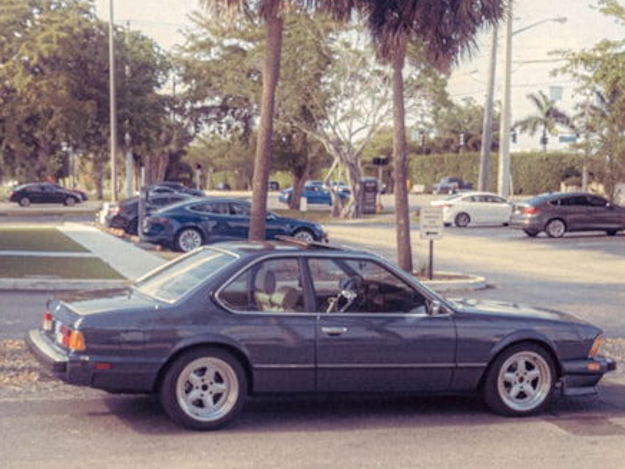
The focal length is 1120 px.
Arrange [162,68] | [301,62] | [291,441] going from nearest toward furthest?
[291,441] < [301,62] < [162,68]

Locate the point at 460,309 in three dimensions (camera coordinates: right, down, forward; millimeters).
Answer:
(1190, 608, 9213)

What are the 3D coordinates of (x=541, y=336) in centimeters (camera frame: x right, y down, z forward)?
(183, 83, 922)

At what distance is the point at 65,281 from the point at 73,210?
38.4m

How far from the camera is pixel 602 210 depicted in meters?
37.5

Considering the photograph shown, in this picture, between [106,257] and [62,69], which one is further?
[62,69]

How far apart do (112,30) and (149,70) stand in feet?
25.8

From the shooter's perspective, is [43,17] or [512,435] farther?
[43,17]

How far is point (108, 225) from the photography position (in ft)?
116

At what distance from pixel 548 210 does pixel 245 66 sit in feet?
55.2

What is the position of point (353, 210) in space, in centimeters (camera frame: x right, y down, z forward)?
(175, -106, 4989)

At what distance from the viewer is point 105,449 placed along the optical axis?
764 centimetres

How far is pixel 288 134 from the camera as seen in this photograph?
173ft

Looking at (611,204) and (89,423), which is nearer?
(89,423)

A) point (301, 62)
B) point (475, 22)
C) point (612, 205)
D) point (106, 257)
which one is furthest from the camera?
point (301, 62)

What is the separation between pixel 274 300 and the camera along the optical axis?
8586mm

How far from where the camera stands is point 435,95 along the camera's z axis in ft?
156

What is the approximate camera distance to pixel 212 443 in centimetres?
793

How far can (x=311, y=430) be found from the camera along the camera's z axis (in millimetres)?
8475

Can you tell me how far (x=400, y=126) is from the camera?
69.9 feet

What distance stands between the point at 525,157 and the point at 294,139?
24581 mm

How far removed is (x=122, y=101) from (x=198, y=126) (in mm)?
11638

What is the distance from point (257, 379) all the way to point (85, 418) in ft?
4.58
